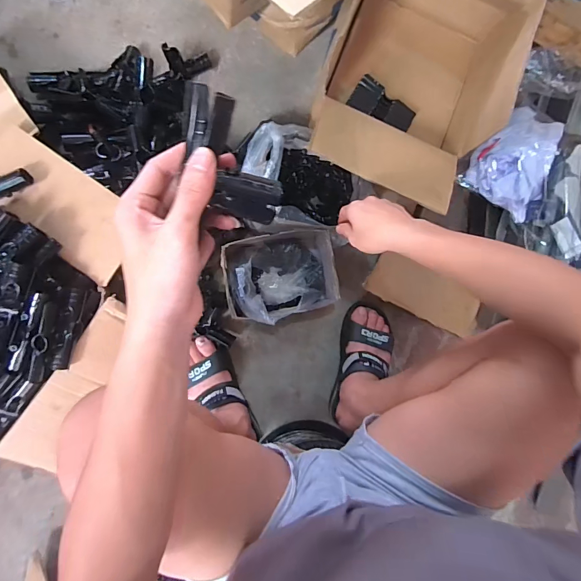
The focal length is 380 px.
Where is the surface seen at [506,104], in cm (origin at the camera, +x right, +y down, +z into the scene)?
(33.1, -28.6, 58.4)

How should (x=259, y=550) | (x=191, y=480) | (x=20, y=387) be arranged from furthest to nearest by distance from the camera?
(x=20, y=387)
(x=191, y=480)
(x=259, y=550)

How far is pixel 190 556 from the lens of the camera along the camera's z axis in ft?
1.30

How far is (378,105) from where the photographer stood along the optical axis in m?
0.74

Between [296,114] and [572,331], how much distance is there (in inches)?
25.67

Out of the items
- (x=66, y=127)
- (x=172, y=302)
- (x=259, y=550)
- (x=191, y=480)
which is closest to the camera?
(x=172, y=302)

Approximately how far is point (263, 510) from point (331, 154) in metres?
0.53

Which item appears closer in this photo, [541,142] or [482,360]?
[482,360]

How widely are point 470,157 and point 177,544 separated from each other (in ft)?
2.65

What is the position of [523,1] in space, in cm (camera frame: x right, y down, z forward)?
(37.7, -46.9, 61.1)

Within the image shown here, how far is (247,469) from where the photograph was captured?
492mm

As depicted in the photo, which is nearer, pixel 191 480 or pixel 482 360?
pixel 191 480

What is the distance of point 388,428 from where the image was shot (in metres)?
0.57

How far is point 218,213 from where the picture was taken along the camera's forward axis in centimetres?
29.4

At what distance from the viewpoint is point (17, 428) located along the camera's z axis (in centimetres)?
60.1

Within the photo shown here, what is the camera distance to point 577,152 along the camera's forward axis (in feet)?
2.40

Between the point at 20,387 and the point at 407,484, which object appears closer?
the point at 407,484

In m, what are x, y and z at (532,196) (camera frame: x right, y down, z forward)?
(0.475, -0.186, 0.756)

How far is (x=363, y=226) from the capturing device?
20.90 inches

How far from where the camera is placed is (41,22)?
72.4 centimetres

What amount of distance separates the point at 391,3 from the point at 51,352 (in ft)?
2.97

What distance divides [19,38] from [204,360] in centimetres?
73.5

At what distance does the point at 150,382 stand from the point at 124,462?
6.2cm
